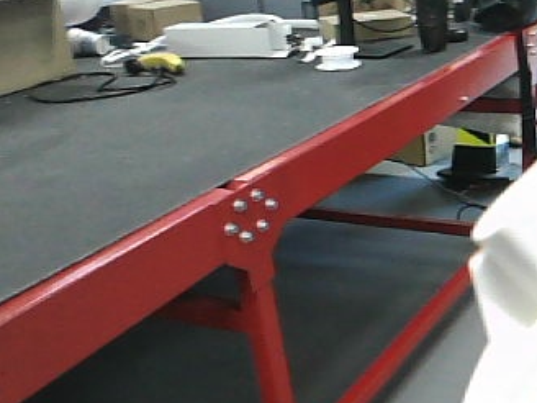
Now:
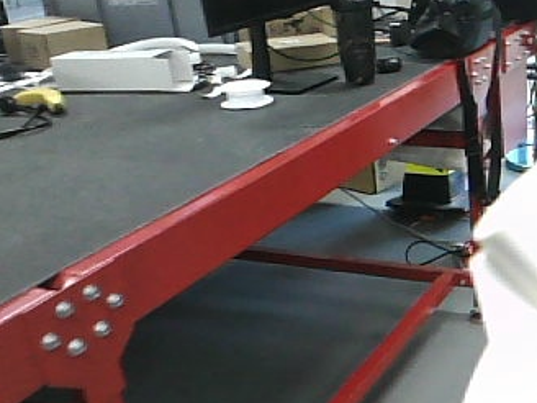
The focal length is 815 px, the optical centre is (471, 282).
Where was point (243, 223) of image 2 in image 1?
[353, 157]
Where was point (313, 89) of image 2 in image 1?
[393, 55]
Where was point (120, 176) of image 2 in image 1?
[250, 118]
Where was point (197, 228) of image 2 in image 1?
[322, 156]
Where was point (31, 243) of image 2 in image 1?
[198, 162]
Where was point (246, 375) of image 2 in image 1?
[322, 315]
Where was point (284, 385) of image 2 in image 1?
[357, 323]
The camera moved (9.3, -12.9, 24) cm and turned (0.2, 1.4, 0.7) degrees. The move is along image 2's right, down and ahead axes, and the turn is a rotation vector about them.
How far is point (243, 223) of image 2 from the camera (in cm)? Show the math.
Same point in image 1: (353, 157)
Lens distortion: small
With the camera's turn undone = (353, 157) rotated by (-0.2, -1.4, -0.7) degrees = (331, 161)
Shift in x = 331 - 243 = 88 px
Pixels from centre = 331 - 471 = -140 px
Depth = (focal length × move right - pixels from centre × move ahead) / shift = (815 × 9.3 - (-140) × 24) / 88 = (7579.5 - (-3360)) / 88 = 10939.5 / 88 = 124.3 cm
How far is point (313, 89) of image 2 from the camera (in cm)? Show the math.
Same point in image 1: (393, 55)
Lens distortion: small
With the camera's turn undone = (393, 55) rotated by (-0.2, -1.4, -0.7) degrees = (370, 59)
Shift in x = 370 - 313 = 57 px
Pixels from centre = 370 - 471 = -101 px
Depth = (focal length × move right - pixels from centre × move ahead) / shift = (815 × 9.3 - (-101) × 24) / 57 = (7579.5 - (-2424)) / 57 = 10003.5 / 57 = 175.5 cm
